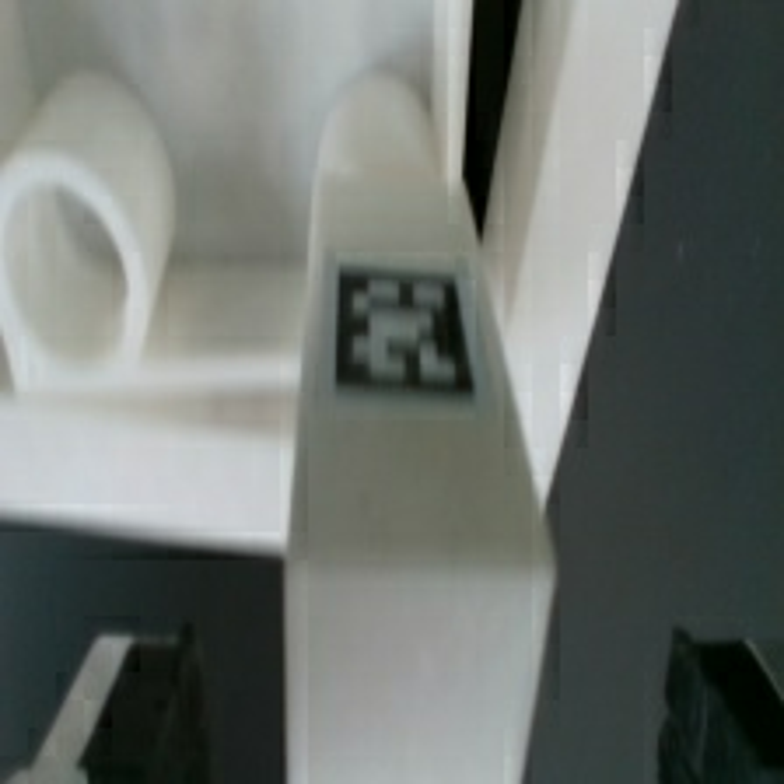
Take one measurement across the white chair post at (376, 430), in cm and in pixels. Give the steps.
Physical span: about 3.0 cm
Edges: (299, 430), (519, 430)
Apparent span = 519 - 299 = 220 px
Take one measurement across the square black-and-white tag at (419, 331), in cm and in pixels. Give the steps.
Physical span: about 1.9 cm
Edges: (338, 327), (464, 334)
Apparent span = sqrt((464 - 338)^2 + (334 - 327)^2) = 126 px
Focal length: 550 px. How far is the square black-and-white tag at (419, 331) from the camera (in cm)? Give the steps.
Depth = focal length * physical span / apparent span = 550 * 1.9 / 126 = 8.3 cm
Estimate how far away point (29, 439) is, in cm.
13.2
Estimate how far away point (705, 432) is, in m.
0.189
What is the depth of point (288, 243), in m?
0.148
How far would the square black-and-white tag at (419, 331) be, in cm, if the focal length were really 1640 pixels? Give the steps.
Depth = focal length * physical span / apparent span = 1640 * 1.9 / 126 = 24.7 cm
